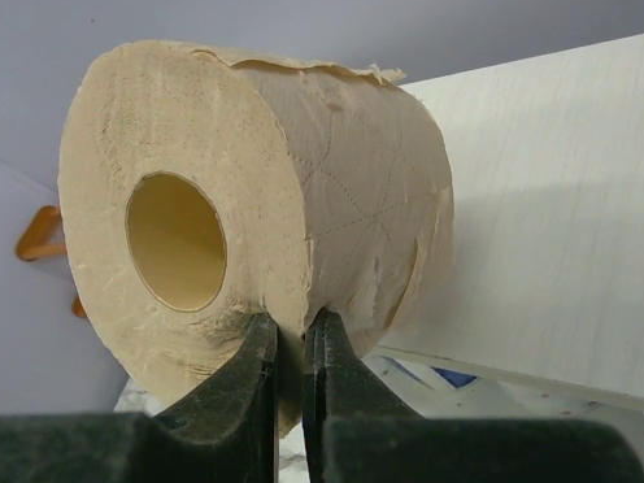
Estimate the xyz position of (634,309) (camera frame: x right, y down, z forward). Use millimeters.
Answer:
(124, 27, 201)

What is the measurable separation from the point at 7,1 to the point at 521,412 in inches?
24.69

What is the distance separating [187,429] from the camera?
68 mm

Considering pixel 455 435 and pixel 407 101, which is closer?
pixel 455 435

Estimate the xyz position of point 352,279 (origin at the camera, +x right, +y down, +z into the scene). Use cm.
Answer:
(0.8, 1.1, 14.0)

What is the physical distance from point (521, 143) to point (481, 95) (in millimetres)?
58

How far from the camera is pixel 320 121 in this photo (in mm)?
127

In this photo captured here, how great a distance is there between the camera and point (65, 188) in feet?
0.53

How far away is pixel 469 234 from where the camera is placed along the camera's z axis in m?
0.27

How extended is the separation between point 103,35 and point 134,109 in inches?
16.71

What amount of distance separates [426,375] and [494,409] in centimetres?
7.4

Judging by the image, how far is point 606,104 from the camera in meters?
0.27

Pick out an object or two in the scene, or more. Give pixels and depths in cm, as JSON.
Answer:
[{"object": "tan paper towel roll", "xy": [295, 204], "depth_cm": 12.0}]

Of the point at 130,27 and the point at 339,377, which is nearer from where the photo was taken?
the point at 339,377

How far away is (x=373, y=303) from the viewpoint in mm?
152

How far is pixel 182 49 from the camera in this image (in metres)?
0.12

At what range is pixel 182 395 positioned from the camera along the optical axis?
6.25 inches

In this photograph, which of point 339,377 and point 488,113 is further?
point 488,113
